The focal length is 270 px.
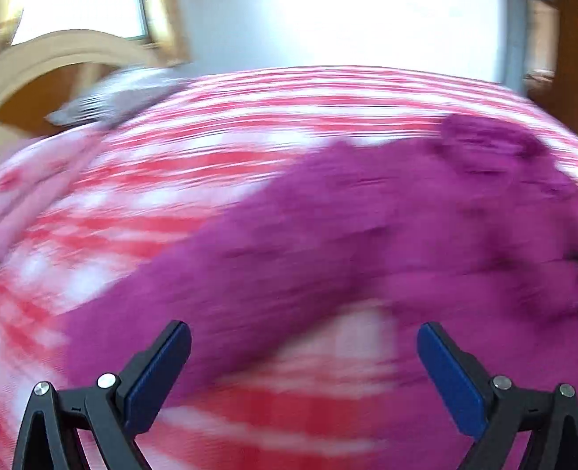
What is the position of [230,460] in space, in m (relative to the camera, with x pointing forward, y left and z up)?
(0.120, 0.038, -0.135)

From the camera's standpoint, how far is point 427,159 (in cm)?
29.4

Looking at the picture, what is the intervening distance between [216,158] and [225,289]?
27.0cm

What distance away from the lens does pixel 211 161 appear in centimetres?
40.6

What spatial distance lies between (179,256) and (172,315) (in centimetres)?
6.4

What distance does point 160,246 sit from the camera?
0.883 ft

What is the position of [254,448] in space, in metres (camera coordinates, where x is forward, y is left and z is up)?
(0.126, 0.023, -0.128)

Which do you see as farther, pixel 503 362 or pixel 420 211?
pixel 420 211

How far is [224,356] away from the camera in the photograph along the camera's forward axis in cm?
16.7

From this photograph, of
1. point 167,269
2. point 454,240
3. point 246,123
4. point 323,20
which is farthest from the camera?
point 323,20

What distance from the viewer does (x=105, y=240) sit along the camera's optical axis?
0.293 m

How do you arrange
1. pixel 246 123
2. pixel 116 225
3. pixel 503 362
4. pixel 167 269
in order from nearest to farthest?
pixel 503 362
pixel 167 269
pixel 116 225
pixel 246 123

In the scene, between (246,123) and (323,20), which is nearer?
(246,123)

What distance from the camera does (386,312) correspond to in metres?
0.186

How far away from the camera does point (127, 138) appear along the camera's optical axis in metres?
0.602

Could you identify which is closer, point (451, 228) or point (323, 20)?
point (451, 228)

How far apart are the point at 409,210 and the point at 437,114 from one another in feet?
1.358

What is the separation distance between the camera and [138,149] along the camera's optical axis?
51.6cm

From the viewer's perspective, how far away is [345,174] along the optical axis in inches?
10.29

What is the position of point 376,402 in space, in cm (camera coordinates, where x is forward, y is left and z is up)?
(14.0, -5.3, -10.4)

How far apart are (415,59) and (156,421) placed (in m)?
2.331

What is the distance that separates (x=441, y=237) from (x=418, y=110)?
445 mm

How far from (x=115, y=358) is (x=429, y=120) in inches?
23.39
